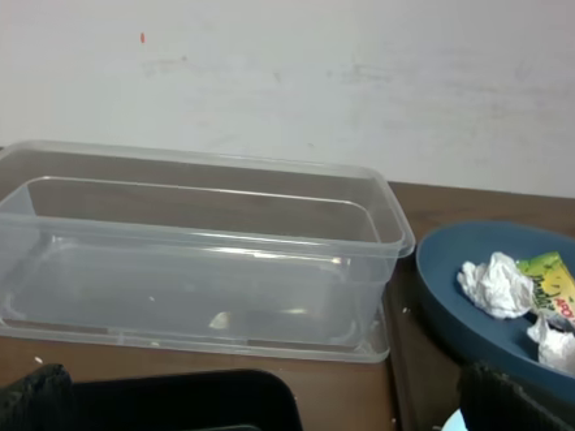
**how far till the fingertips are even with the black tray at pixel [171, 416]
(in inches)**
4.2

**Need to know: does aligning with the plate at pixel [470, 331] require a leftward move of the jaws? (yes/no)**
No

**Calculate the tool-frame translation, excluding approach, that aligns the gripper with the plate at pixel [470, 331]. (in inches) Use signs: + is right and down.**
5.5, 4.4

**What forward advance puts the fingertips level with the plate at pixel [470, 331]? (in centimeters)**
15.7

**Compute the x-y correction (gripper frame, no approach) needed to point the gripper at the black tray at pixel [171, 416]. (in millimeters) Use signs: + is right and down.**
-55, 134

